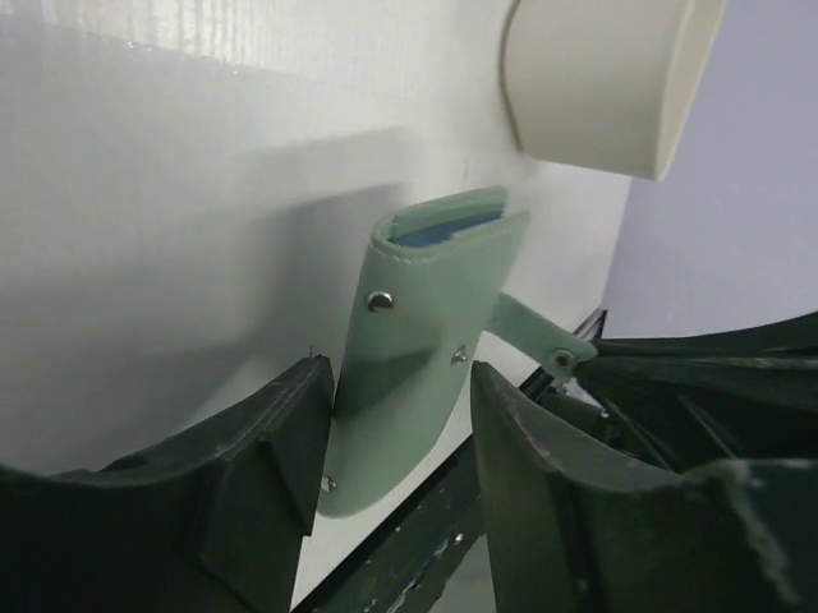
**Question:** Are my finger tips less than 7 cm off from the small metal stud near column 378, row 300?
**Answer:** Yes

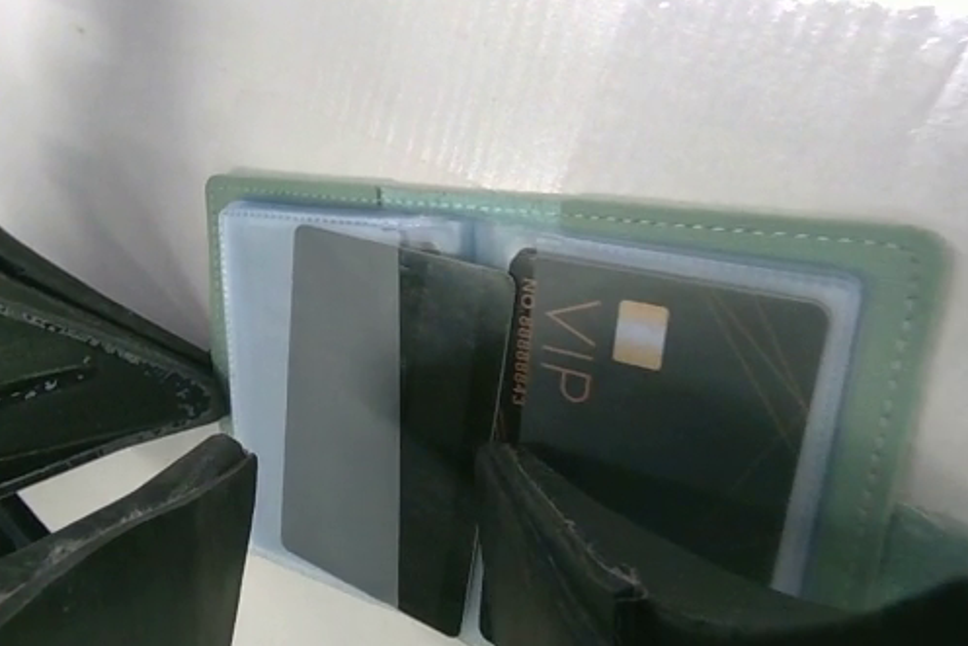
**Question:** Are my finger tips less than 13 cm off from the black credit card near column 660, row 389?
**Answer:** Yes

